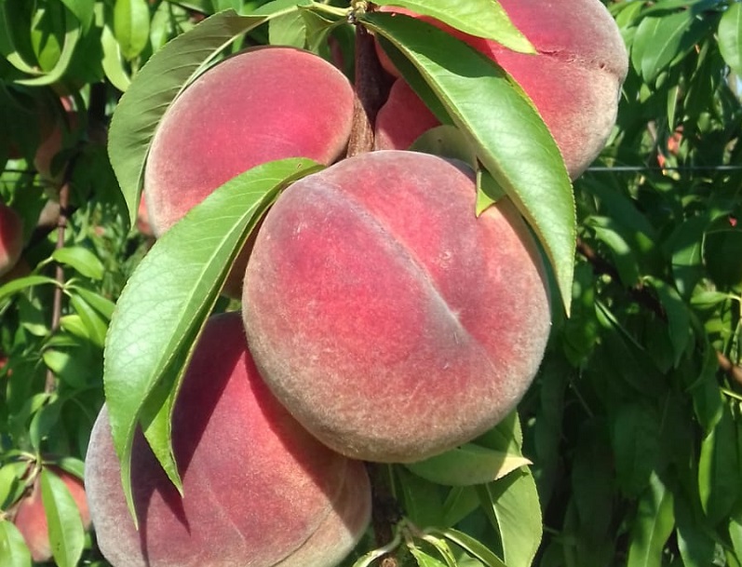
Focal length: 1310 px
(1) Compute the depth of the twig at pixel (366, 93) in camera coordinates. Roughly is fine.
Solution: 38 cm
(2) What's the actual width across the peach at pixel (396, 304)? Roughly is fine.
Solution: 8 cm
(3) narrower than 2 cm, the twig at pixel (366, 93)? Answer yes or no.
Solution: Yes
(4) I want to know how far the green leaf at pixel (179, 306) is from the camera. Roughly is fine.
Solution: 33 cm
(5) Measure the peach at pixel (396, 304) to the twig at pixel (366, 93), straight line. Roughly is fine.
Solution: 9 cm
